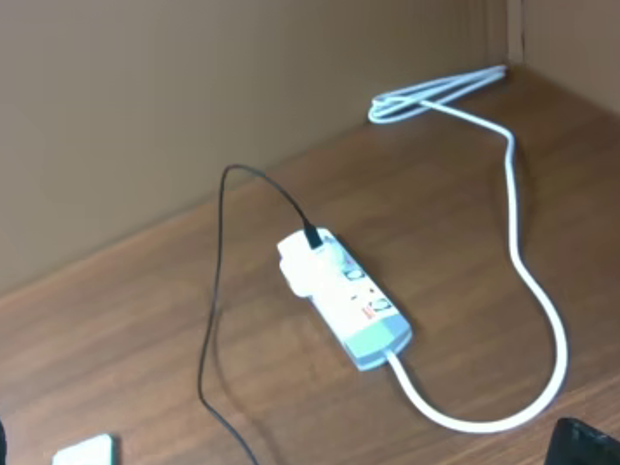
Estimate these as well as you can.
- larger camera distance the spot at (171,32) or the spot at (250,446): The spot at (171,32)
- measured distance the spot at (367,398) to the spot at (250,446): 119 millimeters
- distance between the spot at (266,134) and the spot at (127,172): 207 millimeters
- measured depth of the spot at (127,172): 776 millimeters
- depth of the spot at (367,398): 535 millimeters
- the spot at (487,377) → the spot at (171,32) length: 535 millimeters
- the spot at (487,377) z distance from camera: 520 millimeters
- range to the spot at (266,134): 825 millimeters
